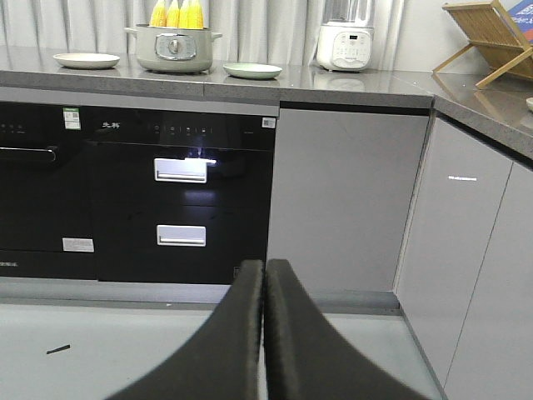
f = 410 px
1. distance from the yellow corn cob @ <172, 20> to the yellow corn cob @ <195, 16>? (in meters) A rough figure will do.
About 0.08 metres.
